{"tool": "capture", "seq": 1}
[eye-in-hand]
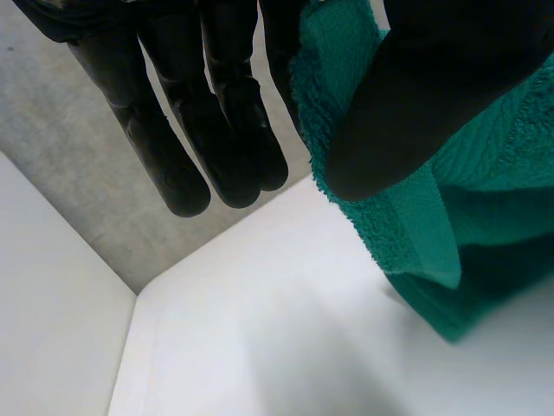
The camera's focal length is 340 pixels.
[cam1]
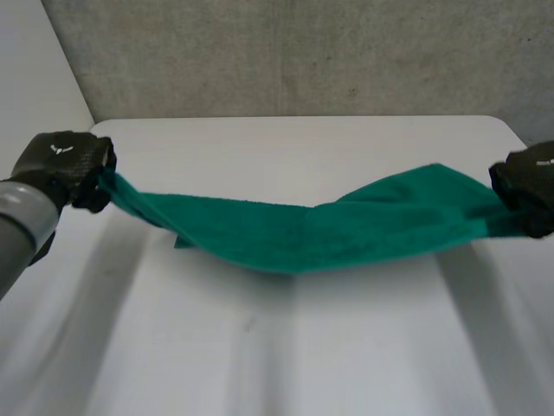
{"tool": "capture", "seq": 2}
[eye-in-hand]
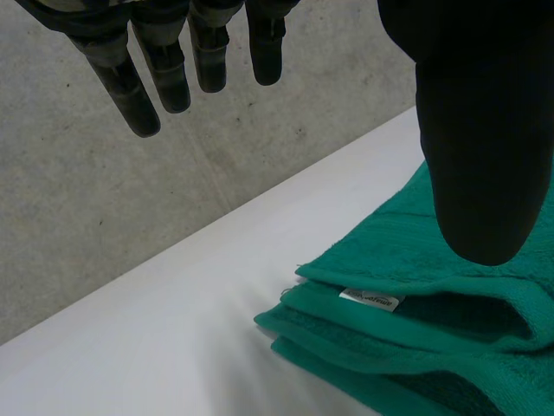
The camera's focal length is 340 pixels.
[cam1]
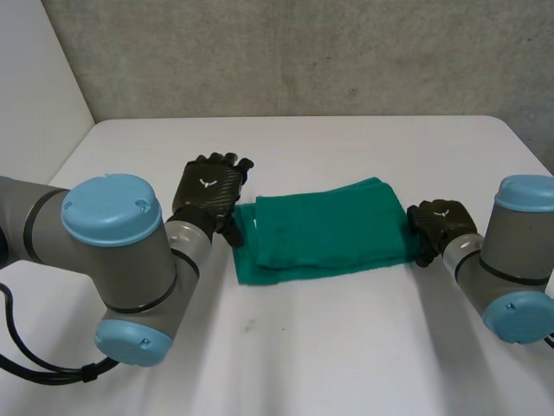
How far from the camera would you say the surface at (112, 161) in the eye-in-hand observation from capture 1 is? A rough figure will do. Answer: 25 in.
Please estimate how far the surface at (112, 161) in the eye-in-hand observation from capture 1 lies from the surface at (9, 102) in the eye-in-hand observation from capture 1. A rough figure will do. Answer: 7 in.
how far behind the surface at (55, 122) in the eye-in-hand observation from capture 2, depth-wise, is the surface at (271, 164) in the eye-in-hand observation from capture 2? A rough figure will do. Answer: 6 in.
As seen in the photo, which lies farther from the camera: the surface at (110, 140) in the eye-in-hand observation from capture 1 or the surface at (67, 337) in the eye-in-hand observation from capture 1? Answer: The surface at (110, 140) in the eye-in-hand observation from capture 1.
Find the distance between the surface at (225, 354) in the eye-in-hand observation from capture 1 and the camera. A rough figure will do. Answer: 16 in.
